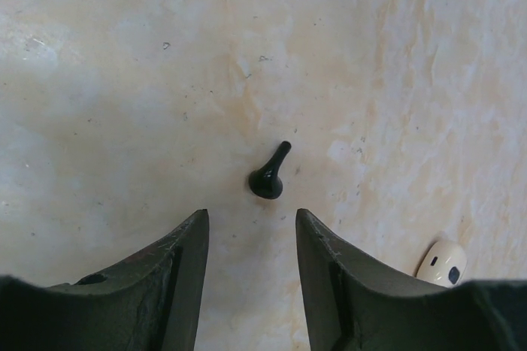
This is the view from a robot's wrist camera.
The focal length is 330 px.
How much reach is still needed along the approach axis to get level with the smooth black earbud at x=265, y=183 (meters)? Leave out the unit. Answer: 0.021
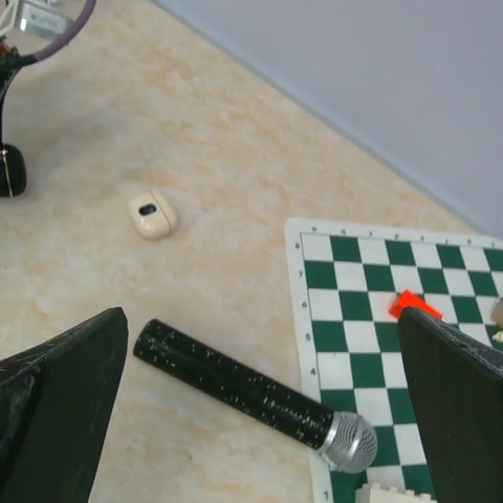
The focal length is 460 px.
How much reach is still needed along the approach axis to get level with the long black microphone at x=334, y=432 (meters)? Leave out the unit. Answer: 0.054
